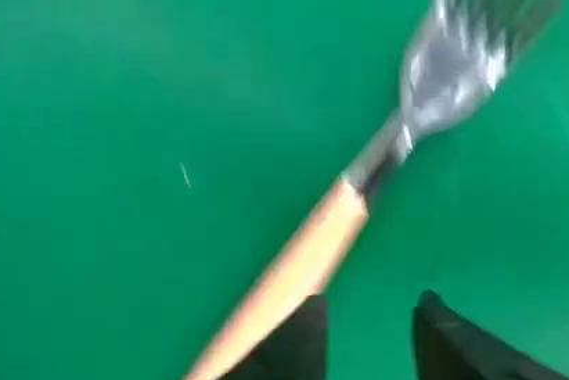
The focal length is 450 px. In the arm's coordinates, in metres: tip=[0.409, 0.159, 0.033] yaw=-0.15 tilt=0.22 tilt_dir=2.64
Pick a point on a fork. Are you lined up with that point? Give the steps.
Fork: at (312, 260)
Spot straight below the gripper: (393, 277)
Offset right in the image ≈ -0.024 m
Offset up in the image ≈ 0.006 m
Image right, in the arm's axes = (cos(yaw), sin(yaw)) = (cos(-0.15), sin(-0.15)) = (0.989, -0.149)
Image up, in the arm's axes = (-sin(yaw), cos(yaw)) = (0.149, 0.989)
Move = offset right × image right + offset up × image up = -0.024 × (0.989, -0.149) + 0.006 × (0.149, 0.989) = (-0.023, 0.010) m
New position = tip + move = (0.409, 0.159) + (-0.023, 0.010) = (0.386, 0.169) m
Distance to move = √((-0.023)² + 0.010²) = 0.025 m
Lined up (within 0.02 m)? 0.025 ≥ 0.02, so no
